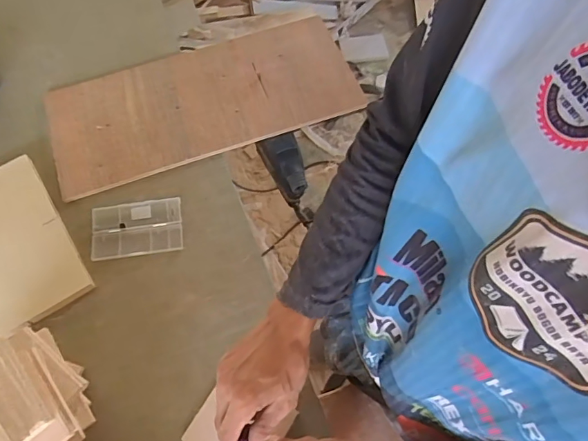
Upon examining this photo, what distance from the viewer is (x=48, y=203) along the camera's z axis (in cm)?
63.0

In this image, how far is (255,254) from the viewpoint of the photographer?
2.051 ft

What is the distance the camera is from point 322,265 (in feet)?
1.47

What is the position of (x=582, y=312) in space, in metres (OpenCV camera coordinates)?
(0.158, 0.051, 0.258)

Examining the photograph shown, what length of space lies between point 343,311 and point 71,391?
317mm

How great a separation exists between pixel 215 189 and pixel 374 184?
0.30m

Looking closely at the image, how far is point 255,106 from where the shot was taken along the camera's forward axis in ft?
2.37

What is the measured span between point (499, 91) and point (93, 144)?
0.60 meters

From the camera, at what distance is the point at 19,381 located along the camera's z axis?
1.353ft

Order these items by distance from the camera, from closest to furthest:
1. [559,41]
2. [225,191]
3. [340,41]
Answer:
[559,41], [225,191], [340,41]

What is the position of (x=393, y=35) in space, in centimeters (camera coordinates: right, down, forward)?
(38.6, -72.3, 178.5)

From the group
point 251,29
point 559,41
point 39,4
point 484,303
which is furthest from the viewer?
point 251,29

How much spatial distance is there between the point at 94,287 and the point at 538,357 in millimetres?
521

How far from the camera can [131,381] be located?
0.56 m

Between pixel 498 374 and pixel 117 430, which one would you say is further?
pixel 117 430

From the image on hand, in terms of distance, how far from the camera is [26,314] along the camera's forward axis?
0.58 metres

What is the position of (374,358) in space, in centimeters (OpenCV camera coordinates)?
(8.0, 13.8, 45.8)

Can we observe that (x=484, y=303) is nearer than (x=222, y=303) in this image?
Yes

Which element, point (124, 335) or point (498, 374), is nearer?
point (498, 374)

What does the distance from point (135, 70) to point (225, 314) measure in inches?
17.19

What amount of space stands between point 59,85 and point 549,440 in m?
0.81

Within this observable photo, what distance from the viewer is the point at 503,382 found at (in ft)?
1.09

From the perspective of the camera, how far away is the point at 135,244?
625mm
